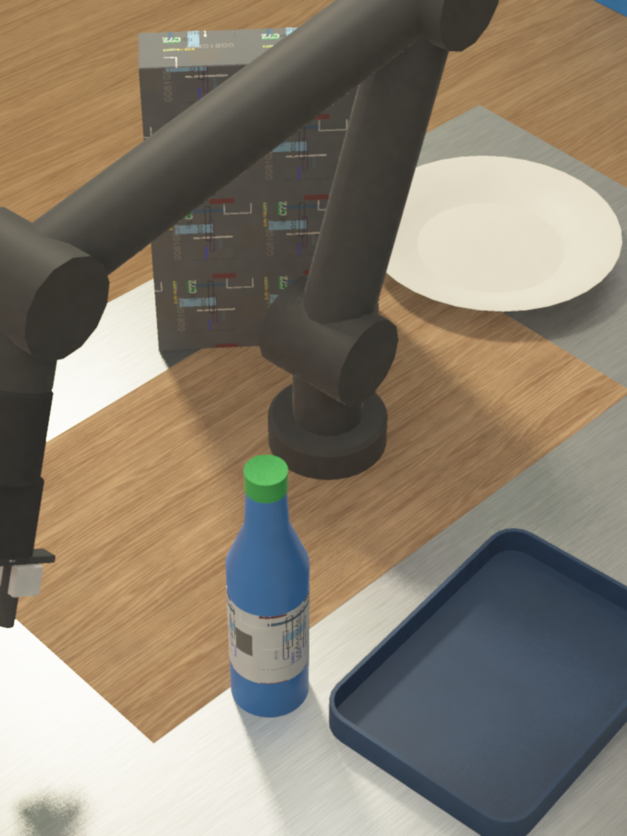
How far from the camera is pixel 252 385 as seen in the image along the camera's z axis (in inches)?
64.00

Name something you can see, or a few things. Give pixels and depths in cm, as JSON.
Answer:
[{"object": "plate", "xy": [502, 234], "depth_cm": 178.7}]

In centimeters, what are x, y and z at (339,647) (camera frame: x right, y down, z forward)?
(2.0, 17.9, 140.1)

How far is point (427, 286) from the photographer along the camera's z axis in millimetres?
1709

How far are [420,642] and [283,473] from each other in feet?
0.836

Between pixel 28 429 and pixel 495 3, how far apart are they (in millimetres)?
486

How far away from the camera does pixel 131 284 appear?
3042 mm

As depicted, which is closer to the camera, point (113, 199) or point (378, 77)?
point (113, 199)

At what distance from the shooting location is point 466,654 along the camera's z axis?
1393 millimetres

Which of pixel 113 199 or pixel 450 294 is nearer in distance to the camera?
pixel 113 199

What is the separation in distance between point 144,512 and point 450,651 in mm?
291

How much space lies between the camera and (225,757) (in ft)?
4.342

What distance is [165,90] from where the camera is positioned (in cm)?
147.1

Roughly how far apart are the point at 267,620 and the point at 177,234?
43.4cm

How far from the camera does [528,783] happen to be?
130.4cm

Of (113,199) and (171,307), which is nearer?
(113,199)

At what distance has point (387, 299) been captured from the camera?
1.718 meters

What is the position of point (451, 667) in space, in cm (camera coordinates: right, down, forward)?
(10.7, 19.2, 138.3)
